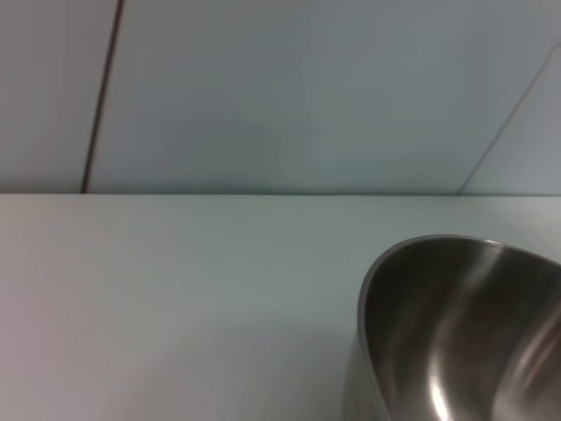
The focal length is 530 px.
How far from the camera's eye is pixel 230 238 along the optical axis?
37.6cm

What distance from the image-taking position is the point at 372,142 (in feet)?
1.544

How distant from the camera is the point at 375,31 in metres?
0.394

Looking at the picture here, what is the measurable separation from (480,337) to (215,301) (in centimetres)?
15.0

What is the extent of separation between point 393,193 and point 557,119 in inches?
8.07

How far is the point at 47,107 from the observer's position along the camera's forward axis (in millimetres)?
321

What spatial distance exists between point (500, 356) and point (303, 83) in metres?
0.226

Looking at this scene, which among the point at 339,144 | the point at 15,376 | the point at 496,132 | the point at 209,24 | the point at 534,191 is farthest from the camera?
the point at 534,191

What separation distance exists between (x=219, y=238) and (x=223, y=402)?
13.2cm

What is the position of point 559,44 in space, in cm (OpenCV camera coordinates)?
(26.3, -15.5, 49.6)

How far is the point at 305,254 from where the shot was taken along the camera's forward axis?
1.287 ft

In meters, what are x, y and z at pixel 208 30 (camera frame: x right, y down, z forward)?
(-0.042, -0.114, 0.337)

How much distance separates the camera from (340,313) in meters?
0.352

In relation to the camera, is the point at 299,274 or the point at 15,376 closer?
the point at 15,376

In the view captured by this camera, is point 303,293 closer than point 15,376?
No

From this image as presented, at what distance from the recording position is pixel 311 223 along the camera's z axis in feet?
1.413

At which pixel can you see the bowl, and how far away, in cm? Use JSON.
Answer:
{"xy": [457, 334], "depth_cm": 28.9}

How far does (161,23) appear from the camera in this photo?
32.1 cm
